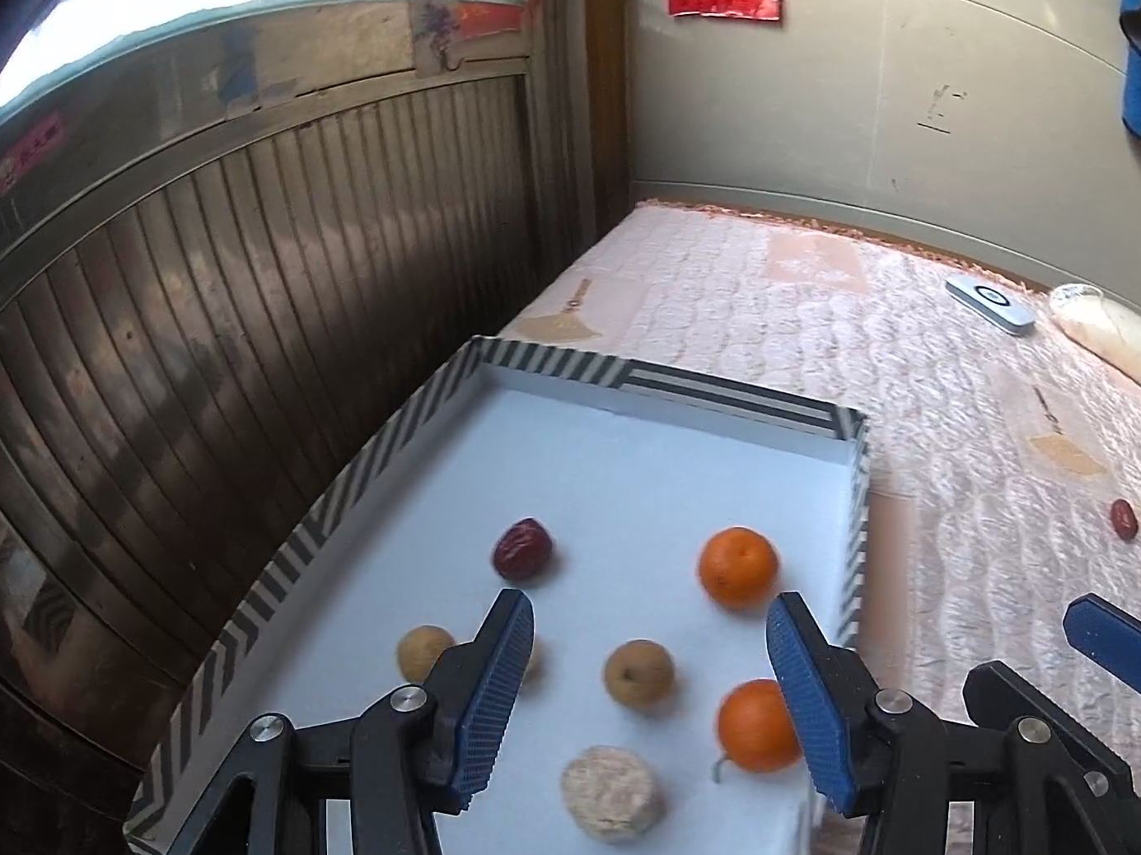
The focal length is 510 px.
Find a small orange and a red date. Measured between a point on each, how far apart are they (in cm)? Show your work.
Small orange: pixel (738, 562), depth ≈ 18.5 cm
Red date: pixel (523, 552), depth ≈ 19.9 cm
Offset across the image ≈ 8.4 cm
Depth offset = 19.9 − 18.5 = 1.4 cm
Straight-line distance = √(offset across the image² + depth offset²) = √(8.4² + 1.4²) = 8.5 cm
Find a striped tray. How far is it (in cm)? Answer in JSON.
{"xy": [652, 391], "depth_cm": 26.4}
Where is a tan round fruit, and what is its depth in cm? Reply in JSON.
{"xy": [638, 670], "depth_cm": 15.9}
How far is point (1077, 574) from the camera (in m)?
0.20
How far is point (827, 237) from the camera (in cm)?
49.2
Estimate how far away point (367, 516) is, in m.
0.22
